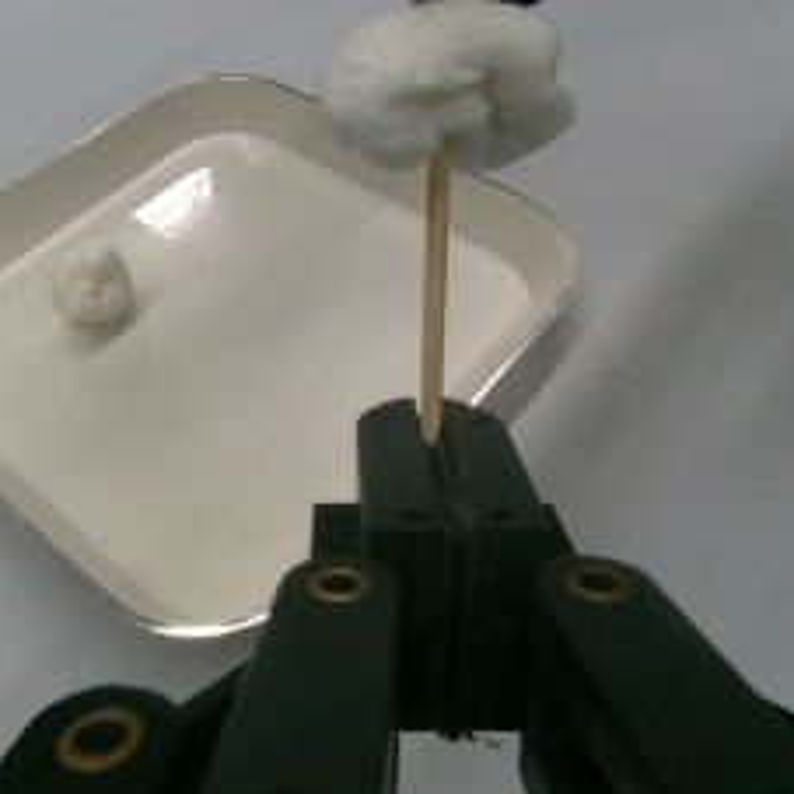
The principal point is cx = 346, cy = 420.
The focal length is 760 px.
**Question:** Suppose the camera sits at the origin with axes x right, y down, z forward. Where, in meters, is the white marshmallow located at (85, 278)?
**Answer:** (-0.068, -0.037, 0.198)

